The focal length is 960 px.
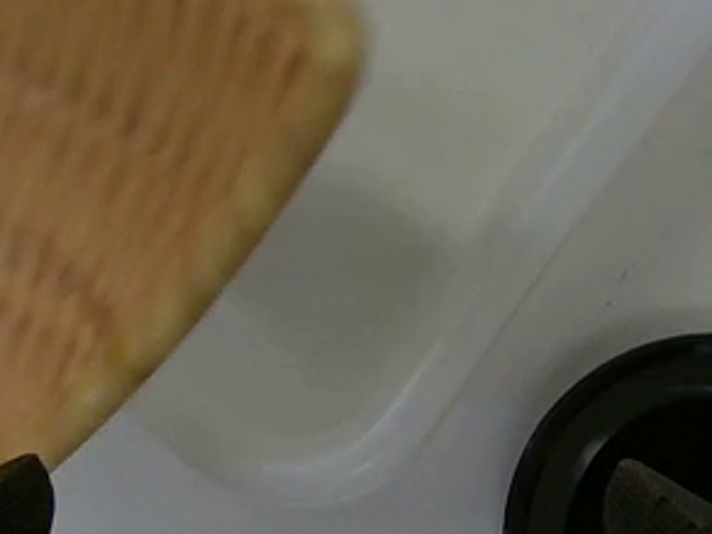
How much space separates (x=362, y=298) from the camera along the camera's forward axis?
372mm

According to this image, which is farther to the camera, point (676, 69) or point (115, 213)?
point (676, 69)

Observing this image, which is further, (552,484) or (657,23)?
(657,23)

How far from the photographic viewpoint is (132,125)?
0.593ft

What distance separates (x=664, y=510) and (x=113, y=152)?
0.392 ft

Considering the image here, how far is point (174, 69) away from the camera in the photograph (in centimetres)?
17.3

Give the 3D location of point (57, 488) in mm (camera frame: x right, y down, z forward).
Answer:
(-118, 88, 373)

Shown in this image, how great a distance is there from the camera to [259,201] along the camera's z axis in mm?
169

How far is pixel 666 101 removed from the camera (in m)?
0.37

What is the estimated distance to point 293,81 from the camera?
162mm

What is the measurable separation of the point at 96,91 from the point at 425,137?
0.700 feet

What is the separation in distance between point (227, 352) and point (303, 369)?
0.03m

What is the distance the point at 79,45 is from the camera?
180 millimetres

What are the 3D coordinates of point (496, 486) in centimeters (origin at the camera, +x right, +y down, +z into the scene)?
(5.3, 8.3, 35.4)

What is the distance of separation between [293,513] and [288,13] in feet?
0.80

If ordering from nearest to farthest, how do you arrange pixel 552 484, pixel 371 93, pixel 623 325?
pixel 552 484 → pixel 623 325 → pixel 371 93

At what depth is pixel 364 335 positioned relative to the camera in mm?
370

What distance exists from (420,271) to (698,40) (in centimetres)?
14.0

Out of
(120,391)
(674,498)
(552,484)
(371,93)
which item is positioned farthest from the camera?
(371,93)

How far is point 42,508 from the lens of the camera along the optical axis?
5.62 inches

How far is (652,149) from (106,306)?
0.825 ft

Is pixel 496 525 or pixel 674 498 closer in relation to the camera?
pixel 674 498

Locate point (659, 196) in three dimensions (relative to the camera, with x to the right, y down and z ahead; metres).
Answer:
(0.116, -0.026, 0.367)
